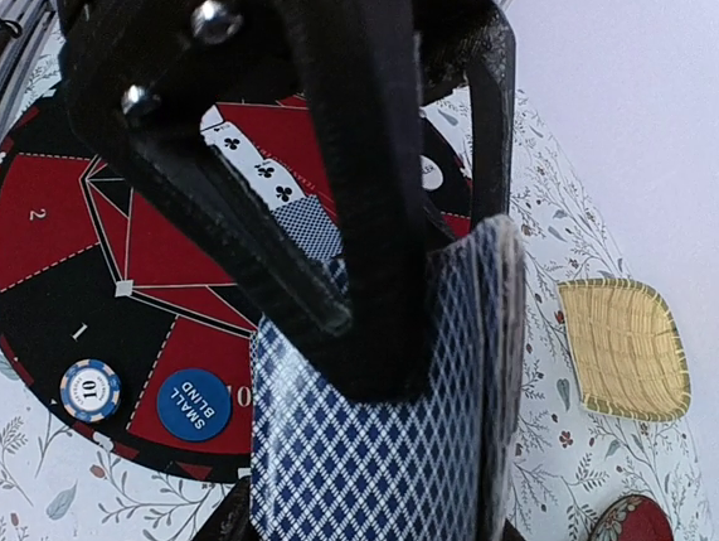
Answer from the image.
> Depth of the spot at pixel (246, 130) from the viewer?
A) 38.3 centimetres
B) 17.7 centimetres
A)
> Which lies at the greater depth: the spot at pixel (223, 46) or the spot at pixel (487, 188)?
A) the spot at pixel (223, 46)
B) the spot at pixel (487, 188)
B)
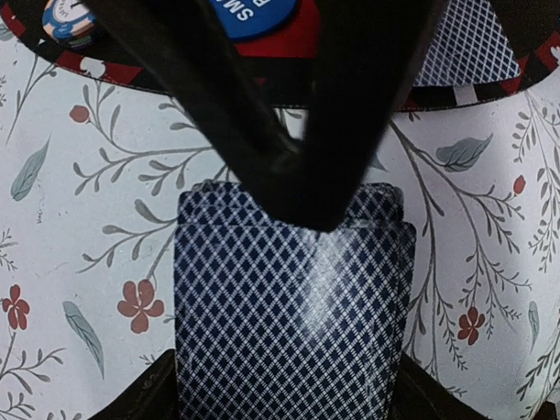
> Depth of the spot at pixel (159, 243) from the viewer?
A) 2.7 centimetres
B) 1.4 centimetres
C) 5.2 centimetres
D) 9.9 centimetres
D)
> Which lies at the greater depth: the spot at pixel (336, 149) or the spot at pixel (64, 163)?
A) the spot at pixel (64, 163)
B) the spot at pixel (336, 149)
A)
